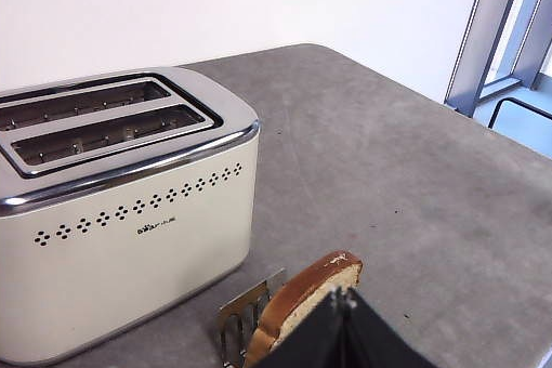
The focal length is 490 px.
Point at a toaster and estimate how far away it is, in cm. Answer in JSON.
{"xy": [119, 236], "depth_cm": 36.9}
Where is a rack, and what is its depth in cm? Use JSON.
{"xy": [244, 317], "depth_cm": 47.8}
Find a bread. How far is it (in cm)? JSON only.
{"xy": [307, 291], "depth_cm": 34.1}
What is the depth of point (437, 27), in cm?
152.5
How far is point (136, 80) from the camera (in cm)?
45.9
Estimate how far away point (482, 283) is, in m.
0.590
